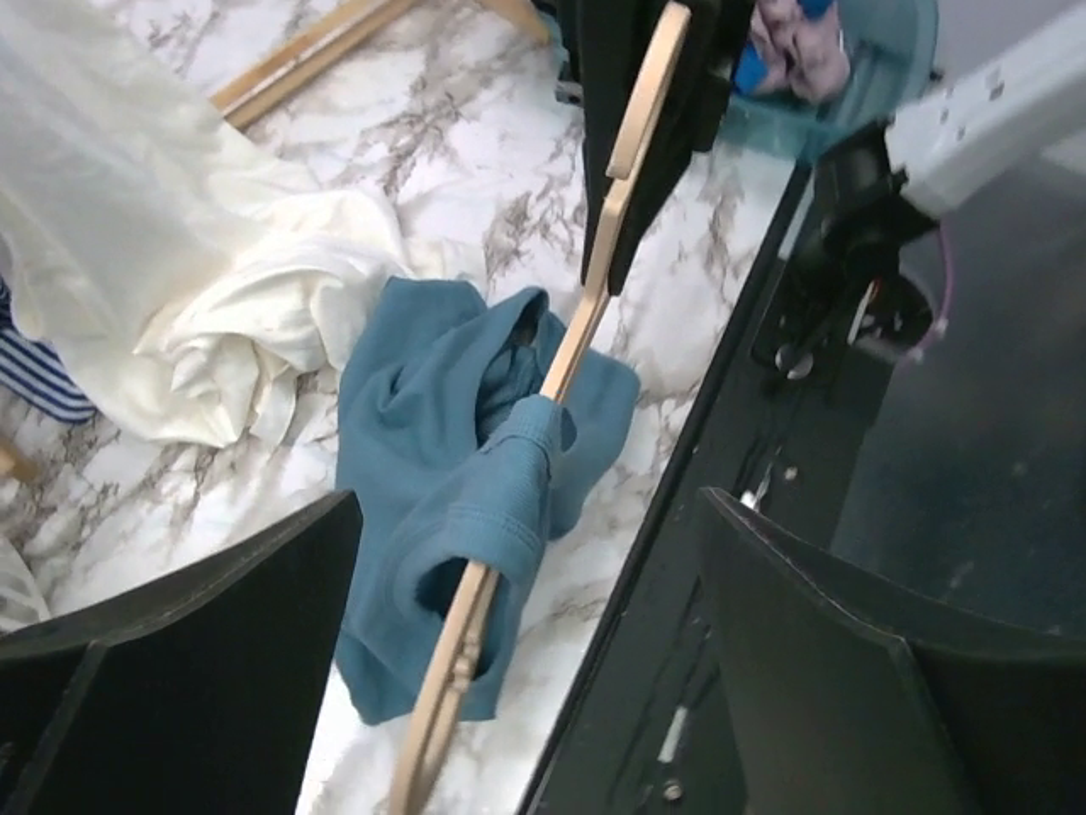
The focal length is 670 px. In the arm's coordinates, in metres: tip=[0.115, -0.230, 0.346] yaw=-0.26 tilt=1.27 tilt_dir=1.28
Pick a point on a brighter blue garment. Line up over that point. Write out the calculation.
Brighter blue garment: at (503, 450)
Spot straight below the gripper: (509, 570)
Offset right in the picture ≈ -0.003 m
Offset up in the picture ≈ 0.045 m
Picture right, in the arm's axes = (cos(yaw), sin(yaw)) = (cos(-0.26), sin(-0.26)) = (0.966, -0.257)
Picture up, in the arm's axes = (-sin(yaw), cos(yaw)) = (0.257, 0.966)
Move = offset right · picture right + offset up · picture up = -0.003 · (0.966, -0.257) + 0.045 · (0.257, 0.966) = (0.009, 0.044) m
Target = tip + move = (0.115, -0.230) + (0.009, 0.044) = (0.124, -0.186) m
Length of the move = √(0.009² + 0.044²) = 0.045 m
Lined up to begin with (within 0.02 m)? 0.045 ≥ 0.02, so no
